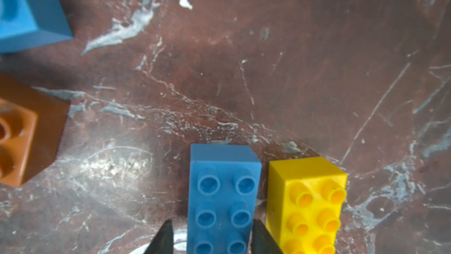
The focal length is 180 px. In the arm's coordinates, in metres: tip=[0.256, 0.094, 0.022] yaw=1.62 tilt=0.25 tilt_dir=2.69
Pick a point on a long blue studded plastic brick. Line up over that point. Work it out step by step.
Long blue studded plastic brick: pixel (223, 190)
Spot straight below the gripper: (213, 229)
Gap right in the picture ≈ 0.003 m
Gap up in the picture ≈ 0.026 m
Picture right, in the arm's axes = (cos(yaw), sin(yaw)) = (cos(1.62), sin(1.62)) = (-0.049, 0.999)
Picture up, in the arm's axes = (-sin(yaw), cos(yaw)) = (-0.999, -0.049)
Move = gap right · picture right + gap up · picture up = 0.003 · (-0.049, 0.999) + 0.026 · (-0.999, -0.049) = (-0.026, 0.002) m
Target = tip + move = (0.256, 0.094) + (-0.026, 0.002) = (0.230, 0.096) m
Distance to move = √((-0.026)² + 0.002²) = 0.026 m
Lined up before the move (within 0.02 m)? 0.026 ≥ 0.02, so no
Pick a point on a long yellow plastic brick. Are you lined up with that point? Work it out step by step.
Long yellow plastic brick: pixel (306, 213)
Spot straight below the gripper: (213, 229)
Gap right in the picture ≈ 0.046 m
Gap up in the picture ≈ 0.012 m
Picture right, in the arm's axes = (cos(yaw), sin(yaw)) = (cos(1.62), sin(1.62)) = (-0.049, 0.999)
Picture up, in the arm's axes = (-sin(yaw), cos(yaw)) = (-0.999, -0.049)
Move = gap right · picture right + gap up · picture up = 0.046 · (-0.049, 0.999) + 0.012 · (-0.999, -0.049) = (-0.014, 0.045) m
Target = tip + move = (0.256, 0.094) + (-0.014, 0.045) = (0.242, 0.139) m
Distance to move = √((-0.014)² + 0.045²) = 0.047 m
Lined up (within 0.02 m)? 0.047 ≥ 0.02, so no
